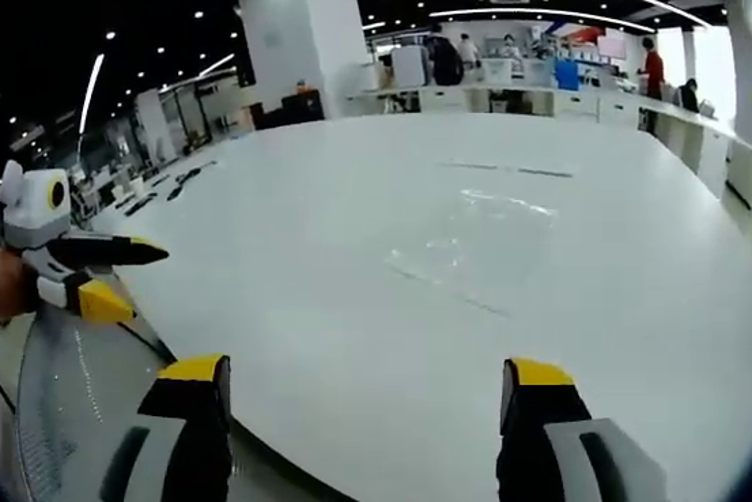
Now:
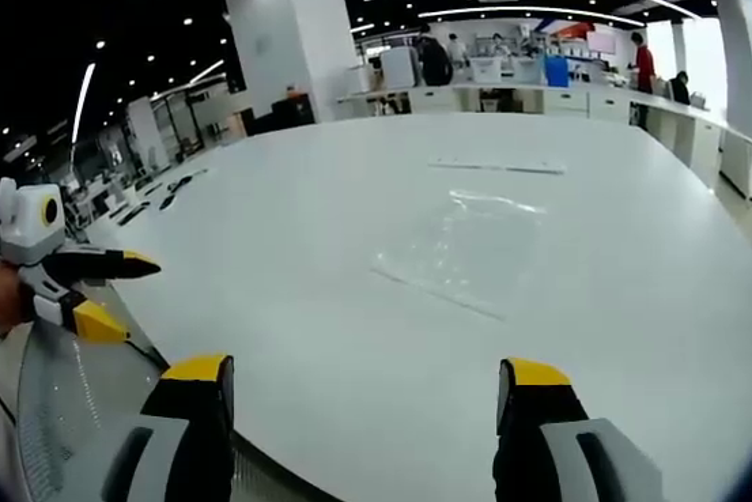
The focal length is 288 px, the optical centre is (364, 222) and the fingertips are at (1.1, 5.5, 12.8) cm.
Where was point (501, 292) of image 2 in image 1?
[509, 291]
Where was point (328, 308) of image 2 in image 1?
[335, 302]
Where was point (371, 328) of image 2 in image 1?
[378, 323]
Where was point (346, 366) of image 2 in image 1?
[351, 360]
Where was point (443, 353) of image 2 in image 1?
[450, 349]
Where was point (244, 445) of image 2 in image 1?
[245, 437]
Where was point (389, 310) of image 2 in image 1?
[396, 306]
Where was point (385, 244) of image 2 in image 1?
[394, 240]
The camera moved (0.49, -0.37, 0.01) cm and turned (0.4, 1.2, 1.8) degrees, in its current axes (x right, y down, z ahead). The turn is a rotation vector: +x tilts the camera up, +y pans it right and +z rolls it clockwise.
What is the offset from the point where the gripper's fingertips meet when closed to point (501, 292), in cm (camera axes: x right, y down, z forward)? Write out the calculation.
Match in image 1: (509, 291)
Lens distortion: too large to triangulate
Estimated depth ~ 26.7 cm
Right of the camera ~ 14.1 cm
Down from the camera ~ 7.2 cm
From the fingertips = (right, down, depth) - fingertips = (14.1, 7.2, 26.7) - (1.1, 5.5, 12.8) = (13.0, 1.7, 13.9) cm
Between the fingers? no
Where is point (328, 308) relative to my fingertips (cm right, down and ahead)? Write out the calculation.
Match in image 1: (335, 302)
Lens distortion: small
Without the rotation = (335, 302) rotated by (-0.4, -1.2, -1.8) degrees = (331, 305)
Parallax in x = 331 - 328 = 3 px, too small to triangulate
Estimated depth ~ 30.0 cm
Right of the camera ~ -3.9 cm
Down from the camera ~ 9.2 cm
From the fingertips = (right, down, depth) - fingertips = (-3.9, 9.2, 30.0) - (1.1, 5.5, 12.8) = (-5.0, 3.7, 17.2) cm
Between the fingers? no
